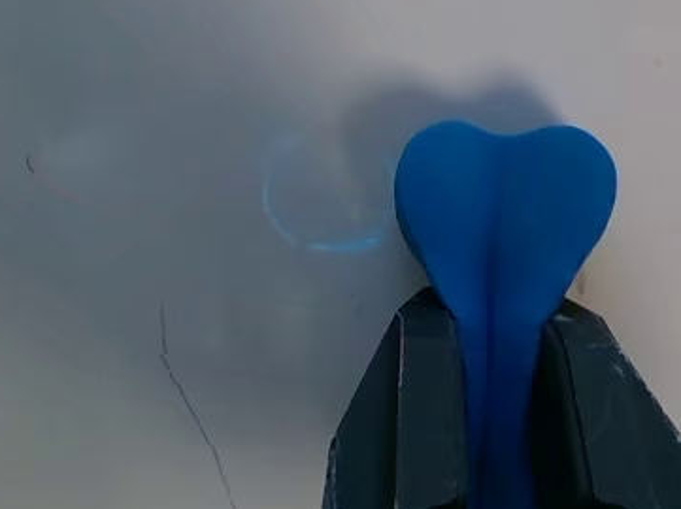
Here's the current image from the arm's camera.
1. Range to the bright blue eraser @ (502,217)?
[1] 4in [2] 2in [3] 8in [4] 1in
[1]
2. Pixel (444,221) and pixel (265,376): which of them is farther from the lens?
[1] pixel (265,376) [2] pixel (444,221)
[1]
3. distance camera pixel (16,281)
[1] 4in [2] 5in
[2]
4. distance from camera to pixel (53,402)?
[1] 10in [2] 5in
[2]
